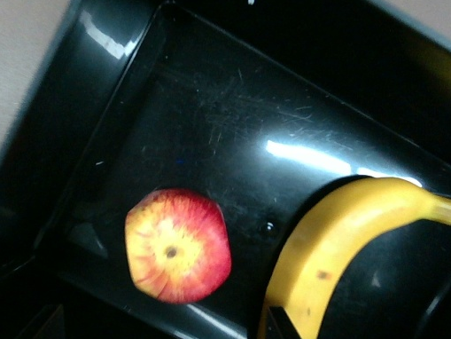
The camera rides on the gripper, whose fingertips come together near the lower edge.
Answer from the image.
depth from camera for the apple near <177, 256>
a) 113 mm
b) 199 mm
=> b
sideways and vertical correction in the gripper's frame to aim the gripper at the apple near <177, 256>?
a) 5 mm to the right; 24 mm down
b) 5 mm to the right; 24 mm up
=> b
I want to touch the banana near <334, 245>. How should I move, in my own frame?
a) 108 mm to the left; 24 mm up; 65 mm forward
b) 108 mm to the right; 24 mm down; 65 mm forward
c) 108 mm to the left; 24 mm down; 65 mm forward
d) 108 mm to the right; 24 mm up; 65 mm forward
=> d
